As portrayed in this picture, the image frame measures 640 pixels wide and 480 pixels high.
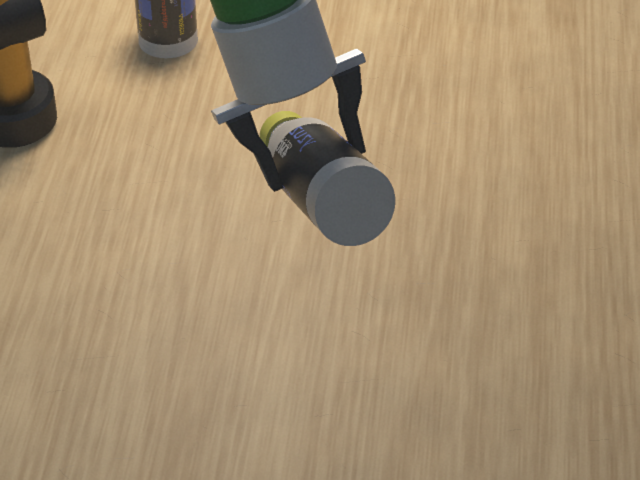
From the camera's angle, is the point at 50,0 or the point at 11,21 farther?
the point at 50,0

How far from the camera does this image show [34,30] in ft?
4.413

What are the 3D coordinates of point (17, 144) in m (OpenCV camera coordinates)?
(-0.256, -0.081, 1.396)

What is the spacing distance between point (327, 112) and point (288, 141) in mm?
527

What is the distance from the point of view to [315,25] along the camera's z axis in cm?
86.9

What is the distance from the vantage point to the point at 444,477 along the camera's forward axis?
3.765 feet

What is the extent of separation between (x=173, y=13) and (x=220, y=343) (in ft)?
1.180

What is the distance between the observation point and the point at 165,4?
145.2cm

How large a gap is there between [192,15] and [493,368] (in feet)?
1.515

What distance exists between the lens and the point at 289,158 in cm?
90.2

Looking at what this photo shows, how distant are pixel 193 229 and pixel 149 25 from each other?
23.7 centimetres

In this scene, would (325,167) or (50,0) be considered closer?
(325,167)

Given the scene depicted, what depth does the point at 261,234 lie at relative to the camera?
1.325 m

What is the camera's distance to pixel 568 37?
4.973ft

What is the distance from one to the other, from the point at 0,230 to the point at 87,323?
0.429 ft

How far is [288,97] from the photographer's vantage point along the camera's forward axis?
871mm

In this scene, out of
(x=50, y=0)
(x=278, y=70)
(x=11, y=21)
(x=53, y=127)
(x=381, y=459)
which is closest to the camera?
(x=278, y=70)

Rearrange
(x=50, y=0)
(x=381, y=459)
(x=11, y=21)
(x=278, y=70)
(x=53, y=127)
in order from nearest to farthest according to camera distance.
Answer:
1. (x=278, y=70)
2. (x=381, y=459)
3. (x=11, y=21)
4. (x=53, y=127)
5. (x=50, y=0)

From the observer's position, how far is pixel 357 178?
0.859m

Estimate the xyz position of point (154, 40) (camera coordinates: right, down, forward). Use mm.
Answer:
(-148, -179, 1481)

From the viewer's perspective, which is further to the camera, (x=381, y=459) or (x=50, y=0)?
(x=50, y=0)

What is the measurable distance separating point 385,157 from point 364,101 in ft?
0.252

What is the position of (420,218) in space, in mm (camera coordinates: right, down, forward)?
(81, -17, 1339)
